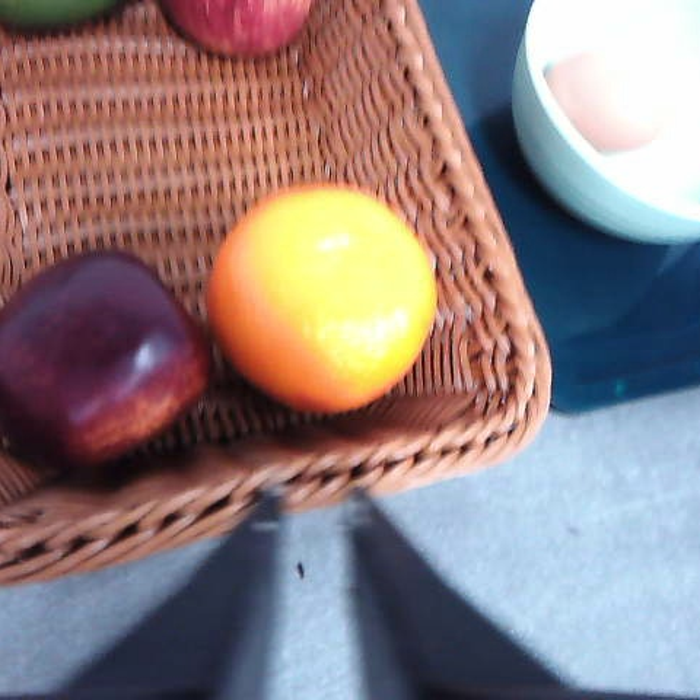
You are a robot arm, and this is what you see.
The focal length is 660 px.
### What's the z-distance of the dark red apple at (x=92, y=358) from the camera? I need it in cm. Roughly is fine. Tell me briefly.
Estimated at 18 cm.

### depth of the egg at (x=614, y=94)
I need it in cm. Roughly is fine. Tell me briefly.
33 cm, roughly.

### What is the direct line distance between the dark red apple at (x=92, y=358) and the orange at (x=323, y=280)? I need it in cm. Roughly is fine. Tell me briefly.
That's roughly 7 cm.

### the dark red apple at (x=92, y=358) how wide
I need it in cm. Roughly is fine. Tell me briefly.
About 6 cm across.

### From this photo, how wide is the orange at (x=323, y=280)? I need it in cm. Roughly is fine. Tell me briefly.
It's about 7 cm across.

